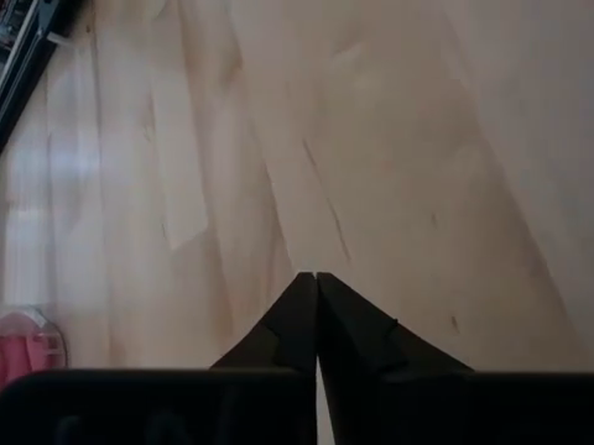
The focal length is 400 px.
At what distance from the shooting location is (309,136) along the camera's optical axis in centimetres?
18.3

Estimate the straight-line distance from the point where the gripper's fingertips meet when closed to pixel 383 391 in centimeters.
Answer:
5.4

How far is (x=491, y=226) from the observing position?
0.127 metres

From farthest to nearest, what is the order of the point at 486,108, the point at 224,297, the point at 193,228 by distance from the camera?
the point at 193,228
the point at 224,297
the point at 486,108

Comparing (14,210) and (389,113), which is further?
(14,210)

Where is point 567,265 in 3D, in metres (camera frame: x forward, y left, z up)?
(0.112, -0.075, -0.012)

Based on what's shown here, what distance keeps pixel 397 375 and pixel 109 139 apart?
344mm

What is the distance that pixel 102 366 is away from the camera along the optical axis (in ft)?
0.957

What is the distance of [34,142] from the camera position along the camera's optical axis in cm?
50.3

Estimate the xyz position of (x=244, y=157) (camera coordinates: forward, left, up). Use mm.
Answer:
(213, 28, 35)

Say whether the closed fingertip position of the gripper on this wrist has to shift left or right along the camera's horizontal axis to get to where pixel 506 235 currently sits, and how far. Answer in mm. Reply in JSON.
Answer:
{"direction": "right", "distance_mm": 57}

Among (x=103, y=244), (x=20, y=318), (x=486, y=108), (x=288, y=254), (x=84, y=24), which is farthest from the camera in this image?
(x=84, y=24)

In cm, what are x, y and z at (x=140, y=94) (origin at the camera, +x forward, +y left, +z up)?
(30.8, 12.2, 10.0)

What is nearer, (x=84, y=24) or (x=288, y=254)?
(x=288, y=254)

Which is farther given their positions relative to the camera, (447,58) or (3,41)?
(3,41)

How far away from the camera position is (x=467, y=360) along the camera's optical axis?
12.6 centimetres

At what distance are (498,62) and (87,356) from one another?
0.335m

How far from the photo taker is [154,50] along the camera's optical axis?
11.92 inches

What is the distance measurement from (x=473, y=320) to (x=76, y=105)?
0.432 metres

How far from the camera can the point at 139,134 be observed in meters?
0.301

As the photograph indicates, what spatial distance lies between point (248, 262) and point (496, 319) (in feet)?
0.378

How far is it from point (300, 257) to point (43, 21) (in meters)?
0.472

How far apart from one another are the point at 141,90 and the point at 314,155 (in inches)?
7.74

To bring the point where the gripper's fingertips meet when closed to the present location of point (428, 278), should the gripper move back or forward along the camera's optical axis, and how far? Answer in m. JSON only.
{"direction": "forward", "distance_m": 0.028}

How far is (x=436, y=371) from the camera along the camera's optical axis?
0.058m

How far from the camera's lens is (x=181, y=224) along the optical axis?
24.4cm

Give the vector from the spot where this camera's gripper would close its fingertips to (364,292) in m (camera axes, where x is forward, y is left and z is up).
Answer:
(0.044, -0.019, -0.007)
